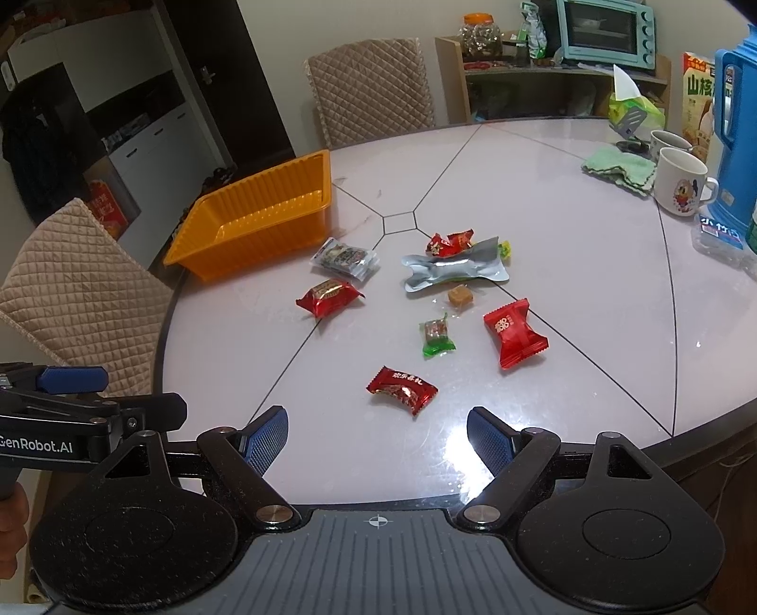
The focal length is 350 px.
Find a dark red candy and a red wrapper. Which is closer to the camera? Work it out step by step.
Dark red candy: at (402, 388), depth ~ 30.6 cm
Red wrapper: at (450, 242), depth ~ 41.6 cm
Comparison: 30.6 < 41.6
Closer: dark red candy
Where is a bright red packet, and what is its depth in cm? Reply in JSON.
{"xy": [515, 333], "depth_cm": 29.9}
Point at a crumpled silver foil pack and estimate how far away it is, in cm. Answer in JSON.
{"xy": [453, 272], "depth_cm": 37.4}
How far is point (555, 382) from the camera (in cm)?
28.7
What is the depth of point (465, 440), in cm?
27.7
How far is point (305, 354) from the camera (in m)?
0.374
